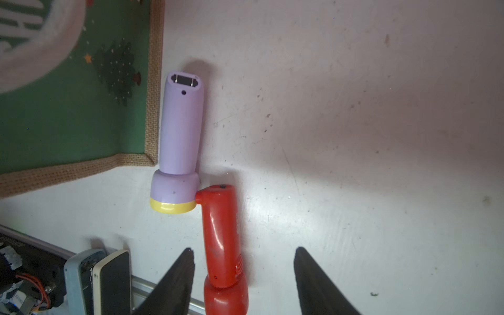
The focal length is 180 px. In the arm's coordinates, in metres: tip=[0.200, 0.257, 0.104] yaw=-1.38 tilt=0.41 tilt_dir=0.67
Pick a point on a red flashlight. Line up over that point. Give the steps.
Red flashlight: pixel (221, 236)
Spot straight below the gripper: (263, 199)
Gap right in the picture ≈ -0.034 m
Gap up in the picture ≈ -0.024 m
Picture right, in the arm's axes = (cos(yaw), sin(yaw)) = (cos(-1.38), sin(-1.38)) = (0.190, -0.982)
Picture up, in the arm's axes = (-sin(yaw), cos(yaw)) = (0.982, 0.190)
Move = gap right × picture right + gap up × picture up = -0.034 × (0.190, -0.982) + (-0.024) × (0.982, 0.190) = (-0.030, 0.029) m
Target = tip + move = (0.200, 0.257) + (-0.030, 0.029) = (0.170, 0.286) m
Distance to move = √((-0.030)² + 0.029²) = 0.042 m
Lined up before moving (within 0.02 m)? 0.042 ≥ 0.02, so no
